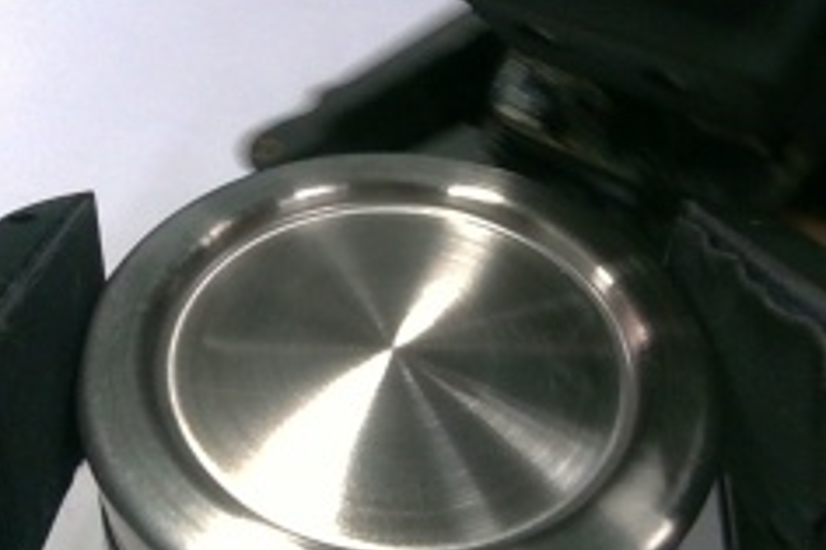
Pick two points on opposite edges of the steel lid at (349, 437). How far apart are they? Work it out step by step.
Physical span ≈ 6.6 cm
Opposite edges: (85, 437), (705, 437)
Span in the image = 705 − 85 = 620 px
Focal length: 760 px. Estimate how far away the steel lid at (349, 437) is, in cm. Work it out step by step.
Distance = focal length × physical span ÷ span in the image = 760 × 6.6 ÷ 620 = 8.1 cm
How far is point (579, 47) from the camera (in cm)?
9.7
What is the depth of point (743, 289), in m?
0.087
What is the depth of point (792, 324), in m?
0.080
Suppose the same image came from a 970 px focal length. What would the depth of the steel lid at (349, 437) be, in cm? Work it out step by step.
Distance = focal length × physical span ÷ span in the image = 970 × 6.6 ÷ 620 = 10.3 cm
